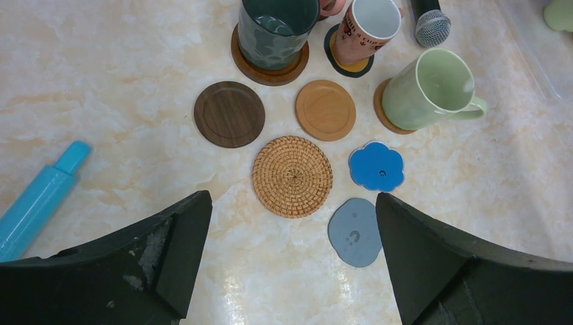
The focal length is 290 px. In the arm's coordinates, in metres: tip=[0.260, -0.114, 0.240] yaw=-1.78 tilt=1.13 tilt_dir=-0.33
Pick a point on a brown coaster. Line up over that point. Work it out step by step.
Brown coaster: at (291, 169)
Spot straight below the gripper: (246, 221)
Gap right in the picture ≈ 0.056 m
Gap up in the picture ≈ 0.066 m
Picture right, in the arm's axes = (cos(yaw), sin(yaw)) = (cos(-1.78), sin(-1.78)) = (-0.208, -0.978)
Picture up, in the arm's axes = (-sin(yaw), cos(yaw)) = (0.978, -0.208)
Move = gap right × picture right + gap up × picture up = 0.056 × (-0.208, -0.978) + 0.066 × (0.978, -0.208) = (0.053, -0.068) m
Target = tip + move = (0.260, -0.114) + (0.053, -0.068) = (0.313, -0.182) m
Length of the move = √(0.053² + (-0.068)²) = 0.086 m
Already lined up (within 0.02 m)? 0.086 ≥ 0.02, so no
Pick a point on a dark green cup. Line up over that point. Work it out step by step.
Dark green cup: at (277, 22)
Spot straight below the gripper: (246, 221)
Gap right in the picture ≈ 0.028 m
Gap up in the picture ≈ 0.266 m
Picture right, in the arm's axes = (cos(yaw), sin(yaw)) = (cos(-1.78), sin(-1.78)) = (-0.208, -0.978)
Picture up, in the arm's axes = (-sin(yaw), cos(yaw)) = (0.978, -0.208)
Move = gap right × picture right + gap up × picture up = 0.028 × (-0.208, -0.978) + 0.266 × (0.978, -0.208) = (0.254, -0.083) m
Target = tip + move = (0.260, -0.114) + (0.254, -0.083) = (0.514, -0.197) m
Length of the move = √(0.254² + (-0.083)²) = 0.267 m
Already lined up (within 0.02 m)? 0.267 ≥ 0.02, so no
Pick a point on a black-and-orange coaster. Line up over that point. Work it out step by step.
Black-and-orange coaster: at (355, 70)
Spot straight below the gripper: (246, 221)
Gap right in the picture ≈ 0.154 m
Gap up in the picture ≈ 0.224 m
Picture right, in the arm's axes = (cos(yaw), sin(yaw)) = (cos(-1.78), sin(-1.78)) = (-0.208, -0.978)
Picture up, in the arm's axes = (-sin(yaw), cos(yaw)) = (0.978, -0.208)
Move = gap right × picture right + gap up × picture up = 0.154 × (-0.208, -0.978) + 0.224 × (0.978, -0.208) = (0.187, -0.197) m
Target = tip + move = (0.260, -0.114) + (0.187, -0.197) = (0.447, -0.311) m
Length of the move = √(0.187² + (-0.197)²) = 0.272 m
Already lined up (within 0.02 m)? 0.272 ≥ 0.02, so no
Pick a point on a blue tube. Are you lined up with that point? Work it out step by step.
Blue tube: at (24, 219)
Spot straight below the gripper: (246, 221)
Gap right in the picture ≈ -0.218 m
Gap up in the picture ≈ -0.004 m
Picture right, in the arm's axes = (cos(yaw), sin(yaw)) = (cos(-1.78), sin(-1.78)) = (-0.208, -0.978)
Picture up, in the arm's axes = (-sin(yaw), cos(yaw)) = (0.978, -0.208)
Move = gap right × picture right + gap up × picture up = -0.218 × (-0.208, -0.978) + (-0.004) × (0.978, -0.208) = (0.041, 0.214) m
Target = tip + move = (0.260, -0.114) + (0.041, 0.214) = (0.301, 0.100) m
Length of the move = √(0.041² + 0.214²) = 0.218 m
Lined up (within 0.02 m)? 0.218 ≥ 0.02, so no
